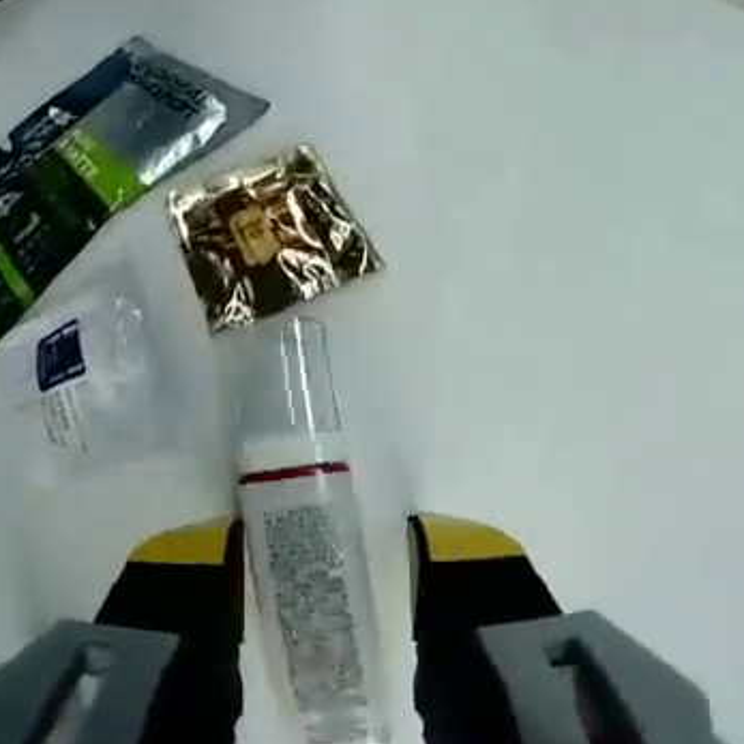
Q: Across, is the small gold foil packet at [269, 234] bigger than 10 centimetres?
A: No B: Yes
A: A
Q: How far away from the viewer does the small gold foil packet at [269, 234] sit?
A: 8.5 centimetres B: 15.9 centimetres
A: B
